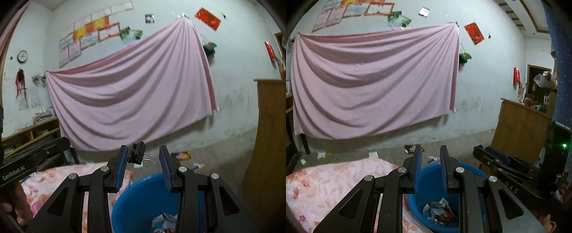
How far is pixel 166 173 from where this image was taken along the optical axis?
82 mm

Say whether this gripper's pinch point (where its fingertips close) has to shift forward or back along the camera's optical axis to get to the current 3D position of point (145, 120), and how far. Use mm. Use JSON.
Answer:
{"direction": "forward", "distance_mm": 884}

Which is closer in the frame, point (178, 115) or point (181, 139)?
point (178, 115)

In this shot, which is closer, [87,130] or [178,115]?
[178,115]

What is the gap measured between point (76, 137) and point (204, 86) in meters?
1.44

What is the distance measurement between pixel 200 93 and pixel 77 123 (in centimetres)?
128.6

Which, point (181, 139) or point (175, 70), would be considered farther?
point (181, 139)

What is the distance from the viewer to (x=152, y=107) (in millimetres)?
996

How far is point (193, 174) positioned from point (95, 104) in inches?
44.08

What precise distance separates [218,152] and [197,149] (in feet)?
0.84

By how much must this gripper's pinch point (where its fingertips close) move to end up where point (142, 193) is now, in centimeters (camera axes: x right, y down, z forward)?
(0.1, 19.0, 15.3)

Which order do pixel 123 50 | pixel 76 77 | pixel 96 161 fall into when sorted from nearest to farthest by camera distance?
pixel 123 50
pixel 76 77
pixel 96 161

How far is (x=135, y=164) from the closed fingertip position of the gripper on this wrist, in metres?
1.08

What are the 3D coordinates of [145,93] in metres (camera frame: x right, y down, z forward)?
(0.038, -0.234, 0.988)

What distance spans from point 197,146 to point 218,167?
0.41 m

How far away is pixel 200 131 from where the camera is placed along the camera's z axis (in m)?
1.06

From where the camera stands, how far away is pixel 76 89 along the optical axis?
1.02m

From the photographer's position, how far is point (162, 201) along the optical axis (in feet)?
1.01

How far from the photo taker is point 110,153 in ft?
3.98

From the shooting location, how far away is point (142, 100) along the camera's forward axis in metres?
1.00

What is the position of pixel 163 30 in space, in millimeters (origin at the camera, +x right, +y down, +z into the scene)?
(224, -904, 834)

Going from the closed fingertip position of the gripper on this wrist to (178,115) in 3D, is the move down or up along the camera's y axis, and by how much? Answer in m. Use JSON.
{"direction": "up", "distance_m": 0.077}

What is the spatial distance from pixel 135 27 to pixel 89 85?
0.81 m

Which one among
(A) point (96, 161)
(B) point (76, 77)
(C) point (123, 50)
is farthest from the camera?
(A) point (96, 161)

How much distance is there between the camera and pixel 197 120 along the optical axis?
1.04m

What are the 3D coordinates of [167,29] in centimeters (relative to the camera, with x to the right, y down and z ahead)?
(26.7, -92.4, 82.2)

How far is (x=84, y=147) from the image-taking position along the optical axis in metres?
1.10
